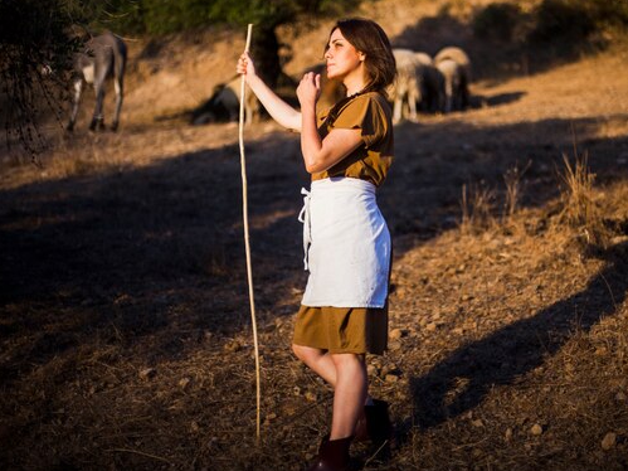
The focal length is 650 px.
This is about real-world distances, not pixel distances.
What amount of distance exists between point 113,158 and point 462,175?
4.78 metres

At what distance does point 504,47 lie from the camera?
1769 centimetres

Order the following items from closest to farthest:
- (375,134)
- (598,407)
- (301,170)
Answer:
1. (375,134)
2. (598,407)
3. (301,170)

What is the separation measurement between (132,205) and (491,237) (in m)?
3.69

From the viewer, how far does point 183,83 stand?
1632 centimetres

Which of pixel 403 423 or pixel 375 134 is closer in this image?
pixel 375 134

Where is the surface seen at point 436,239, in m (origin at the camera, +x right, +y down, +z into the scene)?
(1.06, 0.04, 5.64)

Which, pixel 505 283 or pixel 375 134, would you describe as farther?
pixel 505 283

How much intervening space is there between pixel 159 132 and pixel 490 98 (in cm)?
690

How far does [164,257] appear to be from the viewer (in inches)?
211

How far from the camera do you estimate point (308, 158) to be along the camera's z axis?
7.46 ft

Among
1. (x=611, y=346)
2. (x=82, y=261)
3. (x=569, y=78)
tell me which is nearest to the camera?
(x=611, y=346)

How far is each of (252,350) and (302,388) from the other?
0.56 metres

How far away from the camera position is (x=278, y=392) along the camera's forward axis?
3.26 m

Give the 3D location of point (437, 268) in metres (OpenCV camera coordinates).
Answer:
(0.95, 0.26, 4.97)

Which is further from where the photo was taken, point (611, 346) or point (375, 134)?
point (611, 346)

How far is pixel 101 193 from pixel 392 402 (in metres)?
5.14

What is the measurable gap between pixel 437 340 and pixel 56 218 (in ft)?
13.6

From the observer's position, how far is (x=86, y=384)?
11.1 feet

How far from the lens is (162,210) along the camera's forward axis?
22.1 feet

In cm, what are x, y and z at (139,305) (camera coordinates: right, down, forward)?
(-117, 47, 443)

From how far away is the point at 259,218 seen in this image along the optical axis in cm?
655

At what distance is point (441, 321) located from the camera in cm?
399
